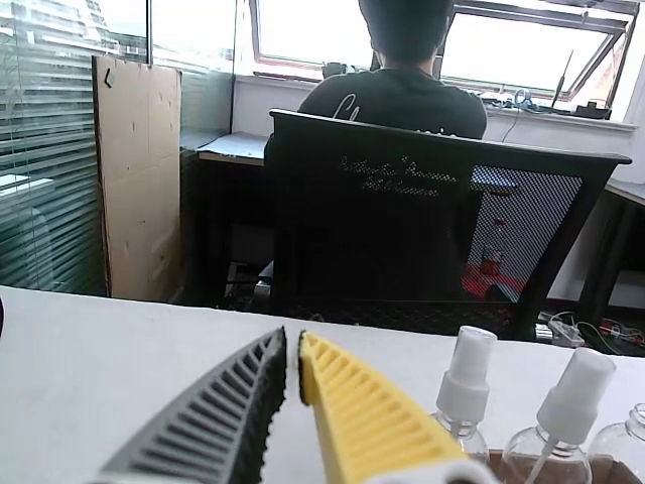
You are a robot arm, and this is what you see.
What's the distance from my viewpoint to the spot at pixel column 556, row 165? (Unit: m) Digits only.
0.610
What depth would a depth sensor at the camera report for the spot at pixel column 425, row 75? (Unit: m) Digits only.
0.943
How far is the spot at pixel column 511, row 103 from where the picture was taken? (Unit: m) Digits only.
2.136
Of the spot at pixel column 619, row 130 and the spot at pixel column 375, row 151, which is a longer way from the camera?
spot at pixel column 619, row 130
